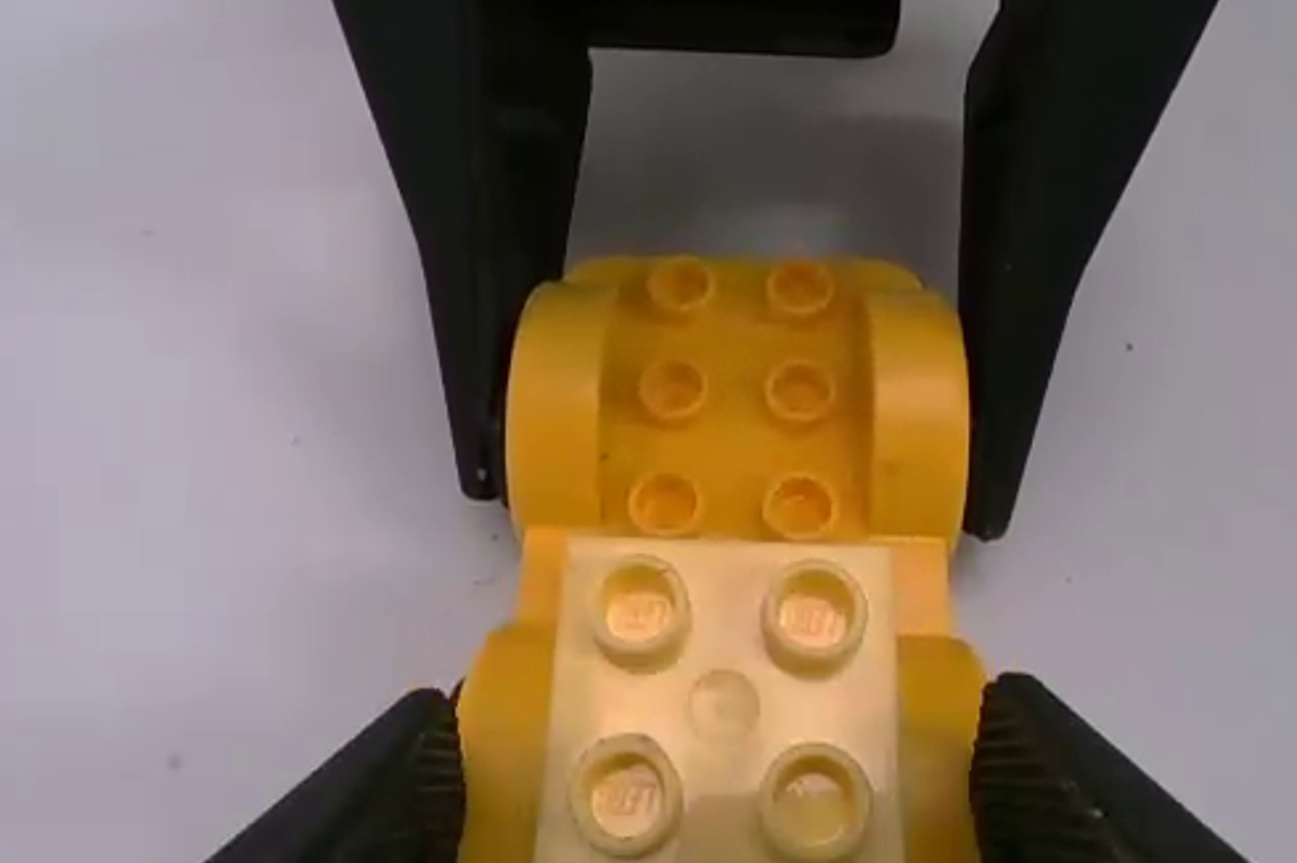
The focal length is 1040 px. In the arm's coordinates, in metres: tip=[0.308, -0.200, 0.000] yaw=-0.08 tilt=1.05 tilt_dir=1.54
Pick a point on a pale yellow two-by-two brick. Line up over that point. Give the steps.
Pale yellow two-by-two brick: at (721, 837)
Spot straight below the gripper: (721, 742)
Error right in the picture: about 0.000 m
Error up in the picture: about -0.008 m
Picture right, in the arm's axes = (cos(yaw), sin(yaw)) = (cos(-0.08), sin(-0.08)) = (0.997, -0.080)
Picture up, in the arm's axes = (-sin(yaw), cos(yaw)) = (0.080, 0.997)
Move = error right * picture right + error up * picture up = 0.000 * (0.997, -0.080) + (-0.008) * (0.080, 0.997) = (-0.001, -0.008) m
Target = tip + move = (0.308, -0.200) + (-0.001, -0.008) = (0.307, -0.208) m
Distance to move = sqrt((-0.001)^2 + (-0.008)^2) = 0.008 m
Lined up before moving (within 0.02 m)? 0.008 < 0.02, so yes
